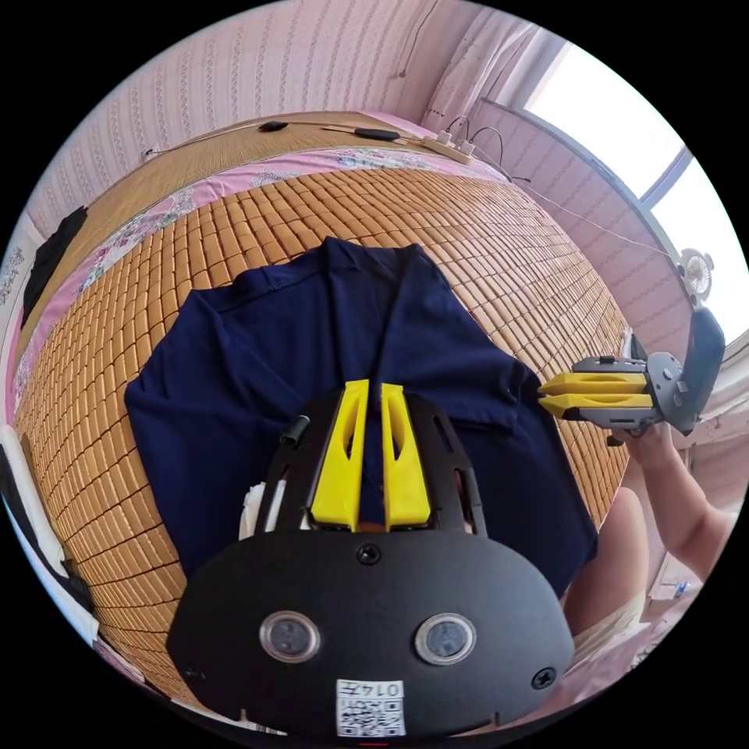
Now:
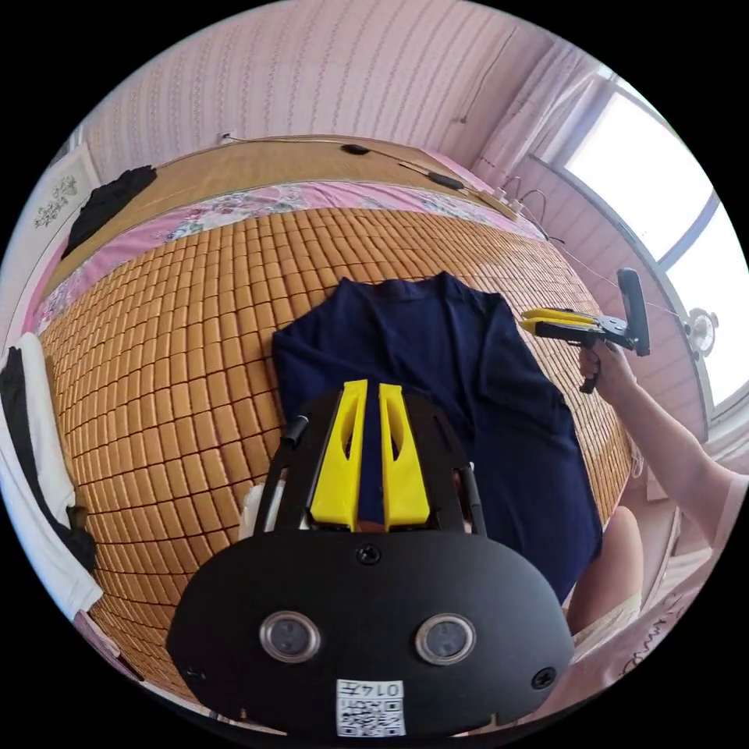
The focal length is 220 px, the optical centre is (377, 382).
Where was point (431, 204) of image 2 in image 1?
[349, 160]
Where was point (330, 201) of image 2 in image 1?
[219, 192]
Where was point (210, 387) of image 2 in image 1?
[105, 441]
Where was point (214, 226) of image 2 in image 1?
[112, 262]
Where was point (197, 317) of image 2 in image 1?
[93, 371]
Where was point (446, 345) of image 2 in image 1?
[326, 339]
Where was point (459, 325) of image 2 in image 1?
[350, 305]
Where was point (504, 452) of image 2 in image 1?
hidden
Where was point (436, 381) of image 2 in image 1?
[303, 399]
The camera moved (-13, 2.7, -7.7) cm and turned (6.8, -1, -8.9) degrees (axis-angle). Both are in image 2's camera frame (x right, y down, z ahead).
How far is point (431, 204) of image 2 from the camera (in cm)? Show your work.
Same point in image 1: (349, 160)
Lens distortion: too large to triangulate
Depth by eye ~ 47.7 cm
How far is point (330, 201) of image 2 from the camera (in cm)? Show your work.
Same point in image 1: (219, 192)
Lens distortion: too large to triangulate
Depth by eye ~ 36.6 cm
